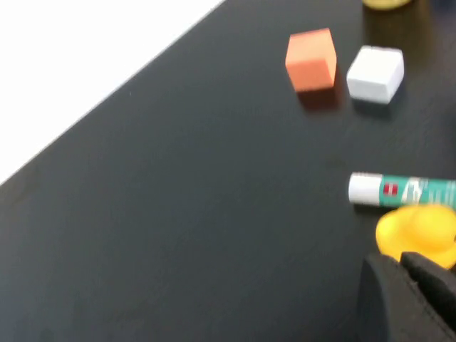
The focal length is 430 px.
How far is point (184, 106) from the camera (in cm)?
47.6
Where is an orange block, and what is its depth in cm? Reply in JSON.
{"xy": [311, 60], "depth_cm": 38.4}
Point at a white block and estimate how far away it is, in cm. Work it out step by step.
Location: (375, 71)
Endpoints: (349, 69), (403, 78)
Span in pixels = √((403 − 349)² + (78 − 69)²) = 55 px
True span ≈ 4.6 cm
Depth = focal length × true span ÷ span in pixels = 430 × 4.6 ÷ 55 = 36.0 cm
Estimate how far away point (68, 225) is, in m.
0.440
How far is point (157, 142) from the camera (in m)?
0.459
